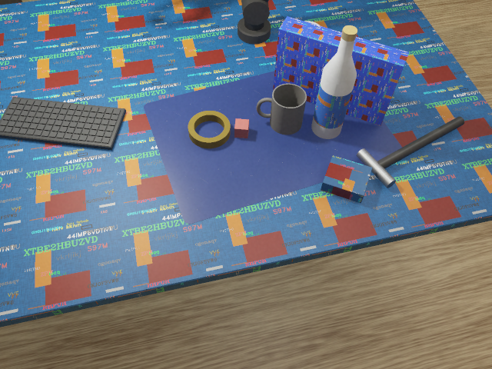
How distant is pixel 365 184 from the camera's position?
41.93 inches

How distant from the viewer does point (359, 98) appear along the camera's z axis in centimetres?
116.8

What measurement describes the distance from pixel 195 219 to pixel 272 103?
1.116 feet

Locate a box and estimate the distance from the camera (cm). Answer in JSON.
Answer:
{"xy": [347, 179], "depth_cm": 107.1}

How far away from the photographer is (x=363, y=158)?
1.123 meters

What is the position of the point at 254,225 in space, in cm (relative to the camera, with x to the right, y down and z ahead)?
(2.0, 9.1, 103.7)

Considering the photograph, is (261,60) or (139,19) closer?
(261,60)

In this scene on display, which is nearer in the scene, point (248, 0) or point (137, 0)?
point (248, 0)

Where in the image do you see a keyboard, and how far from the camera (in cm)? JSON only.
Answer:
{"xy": [61, 123], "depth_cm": 117.3}

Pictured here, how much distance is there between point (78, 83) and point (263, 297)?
89.4 centimetres

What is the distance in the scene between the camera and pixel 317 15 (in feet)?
4.797

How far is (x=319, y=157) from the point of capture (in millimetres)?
1148

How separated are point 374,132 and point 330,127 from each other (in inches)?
5.25

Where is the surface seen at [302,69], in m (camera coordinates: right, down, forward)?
(0.142, -0.289, 1.174)

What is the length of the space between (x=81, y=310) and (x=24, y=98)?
28.48 inches

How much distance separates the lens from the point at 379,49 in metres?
1.073

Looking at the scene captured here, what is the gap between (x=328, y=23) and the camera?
144.2 centimetres

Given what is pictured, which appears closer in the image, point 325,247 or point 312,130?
point 325,247

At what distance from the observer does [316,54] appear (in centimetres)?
111.9
